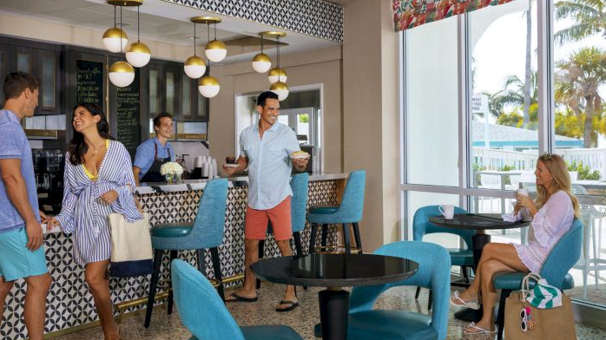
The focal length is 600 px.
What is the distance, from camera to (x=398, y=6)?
6.48m

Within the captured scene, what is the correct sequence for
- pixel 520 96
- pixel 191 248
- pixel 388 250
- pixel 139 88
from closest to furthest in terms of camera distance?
pixel 388 250
pixel 191 248
pixel 520 96
pixel 139 88

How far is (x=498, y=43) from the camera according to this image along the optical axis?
18.1ft

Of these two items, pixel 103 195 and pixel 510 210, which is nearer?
pixel 103 195

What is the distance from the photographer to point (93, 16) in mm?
6946

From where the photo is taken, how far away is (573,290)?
4754mm

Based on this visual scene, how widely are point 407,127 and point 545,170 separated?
262cm

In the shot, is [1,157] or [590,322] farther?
[590,322]

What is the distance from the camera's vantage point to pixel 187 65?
6.14m

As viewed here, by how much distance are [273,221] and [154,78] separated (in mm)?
4199

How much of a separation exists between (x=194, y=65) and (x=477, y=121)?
2.86 meters

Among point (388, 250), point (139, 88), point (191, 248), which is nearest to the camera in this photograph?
point (388, 250)

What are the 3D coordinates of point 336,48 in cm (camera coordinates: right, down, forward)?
(40, -145, 717)

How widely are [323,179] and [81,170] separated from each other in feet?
11.2

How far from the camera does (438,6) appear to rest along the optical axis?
597cm

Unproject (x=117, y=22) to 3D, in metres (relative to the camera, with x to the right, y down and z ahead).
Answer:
(-2.24, -1.78, 7.31)

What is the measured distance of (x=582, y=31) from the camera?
474 centimetres

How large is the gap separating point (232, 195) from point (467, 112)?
242 centimetres

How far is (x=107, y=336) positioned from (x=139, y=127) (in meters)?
4.76

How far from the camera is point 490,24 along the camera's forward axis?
5.61m

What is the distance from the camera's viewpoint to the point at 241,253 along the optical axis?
5.71 m

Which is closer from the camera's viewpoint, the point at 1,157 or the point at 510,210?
the point at 1,157

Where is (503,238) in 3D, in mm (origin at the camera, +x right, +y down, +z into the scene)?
(1791, 618, 5381)
